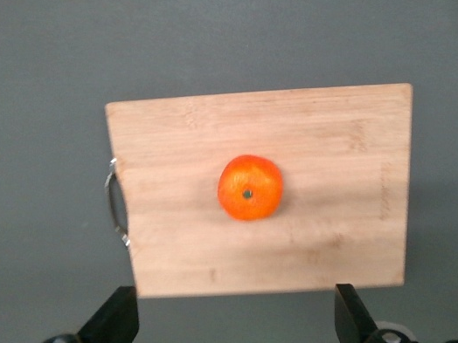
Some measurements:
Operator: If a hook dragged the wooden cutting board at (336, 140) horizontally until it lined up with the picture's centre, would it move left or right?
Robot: Left.
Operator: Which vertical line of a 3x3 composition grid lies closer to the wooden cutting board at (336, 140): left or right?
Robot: Right.
